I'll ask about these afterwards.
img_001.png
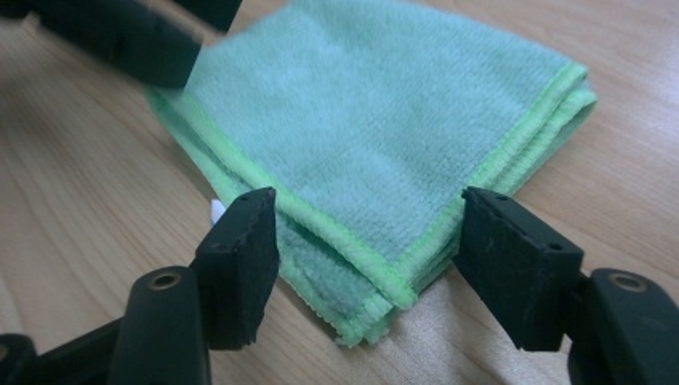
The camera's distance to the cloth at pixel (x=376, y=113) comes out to 118 mm.
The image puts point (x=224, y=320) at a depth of 67 mm.
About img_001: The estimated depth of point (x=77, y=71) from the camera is 193 mm.
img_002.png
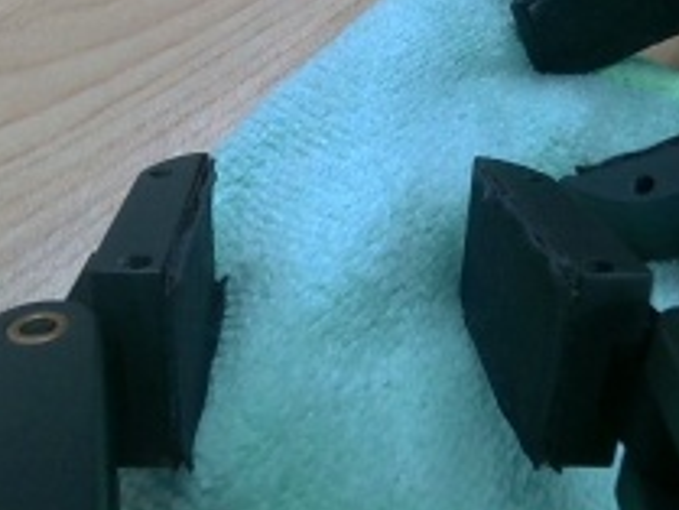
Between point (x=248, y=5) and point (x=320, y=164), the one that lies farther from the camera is point (x=248, y=5).
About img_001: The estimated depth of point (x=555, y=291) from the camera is 65 mm.
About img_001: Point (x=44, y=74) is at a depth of 195 mm.
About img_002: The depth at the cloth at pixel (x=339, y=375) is 93 mm.
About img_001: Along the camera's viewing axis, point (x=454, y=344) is 98 mm out.
